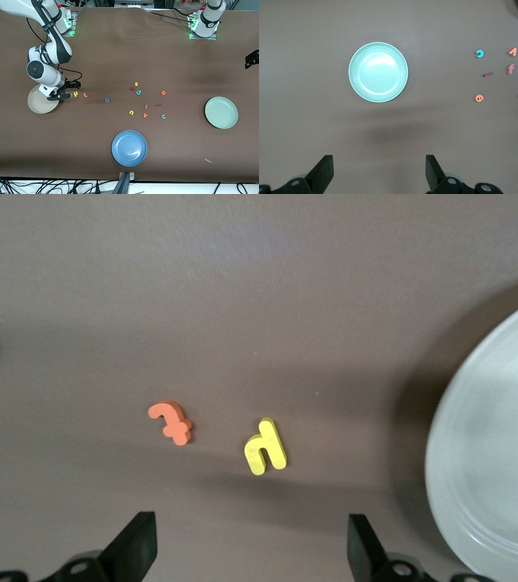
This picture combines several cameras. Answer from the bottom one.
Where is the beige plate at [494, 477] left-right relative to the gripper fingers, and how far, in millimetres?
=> right: 145
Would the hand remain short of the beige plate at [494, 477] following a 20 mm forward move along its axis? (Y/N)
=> Y.
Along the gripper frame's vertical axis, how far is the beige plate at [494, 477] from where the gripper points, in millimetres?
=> up: 8
